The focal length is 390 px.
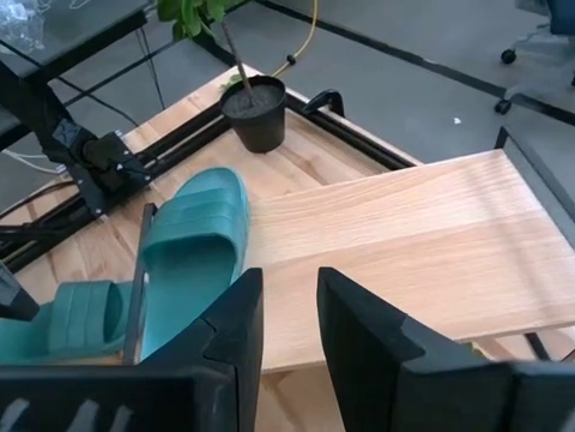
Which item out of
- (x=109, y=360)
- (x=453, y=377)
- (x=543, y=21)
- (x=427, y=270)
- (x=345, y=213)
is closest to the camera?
(x=453, y=377)

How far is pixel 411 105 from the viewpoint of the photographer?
7.175 ft

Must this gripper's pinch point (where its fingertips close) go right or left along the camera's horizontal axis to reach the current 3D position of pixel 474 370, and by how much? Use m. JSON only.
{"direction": "right", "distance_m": 0.018}

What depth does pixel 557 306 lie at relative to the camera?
33.2 cm

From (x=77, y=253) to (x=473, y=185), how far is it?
2.063 ft

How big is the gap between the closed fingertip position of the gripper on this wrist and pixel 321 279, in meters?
0.01

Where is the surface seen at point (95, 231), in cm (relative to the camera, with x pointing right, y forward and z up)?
(-35.7, 69.5, -2.8)

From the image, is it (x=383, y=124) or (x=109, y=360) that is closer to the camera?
(x=109, y=360)

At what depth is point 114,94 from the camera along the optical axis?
9.058 ft

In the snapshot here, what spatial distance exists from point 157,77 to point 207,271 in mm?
2803

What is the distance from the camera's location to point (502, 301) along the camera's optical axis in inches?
13.47

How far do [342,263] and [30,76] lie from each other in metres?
0.85

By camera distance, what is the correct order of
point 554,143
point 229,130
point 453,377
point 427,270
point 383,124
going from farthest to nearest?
point 383,124 → point 554,143 → point 229,130 → point 427,270 → point 453,377

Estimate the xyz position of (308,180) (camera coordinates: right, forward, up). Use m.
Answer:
(0.035, 0.675, 0.061)

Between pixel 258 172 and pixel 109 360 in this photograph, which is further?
pixel 258 172

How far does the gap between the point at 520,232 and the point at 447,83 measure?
212.3cm

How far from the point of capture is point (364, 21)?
2.85 m

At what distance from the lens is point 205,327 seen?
69 millimetres

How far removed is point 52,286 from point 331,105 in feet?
1.99

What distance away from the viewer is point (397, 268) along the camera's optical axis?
37.9 cm

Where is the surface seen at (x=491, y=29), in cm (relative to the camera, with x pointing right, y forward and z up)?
(126.2, 249.5, 115.7)

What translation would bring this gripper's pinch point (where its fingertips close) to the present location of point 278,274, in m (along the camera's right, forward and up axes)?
(-0.012, 0.288, -0.040)

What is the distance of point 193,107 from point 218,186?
512 mm

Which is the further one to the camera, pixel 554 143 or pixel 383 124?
pixel 383 124

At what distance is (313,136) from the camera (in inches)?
29.26

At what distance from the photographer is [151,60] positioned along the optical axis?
9.764 feet

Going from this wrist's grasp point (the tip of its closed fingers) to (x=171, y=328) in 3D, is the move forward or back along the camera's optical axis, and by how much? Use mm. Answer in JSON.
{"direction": "forward", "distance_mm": 236}
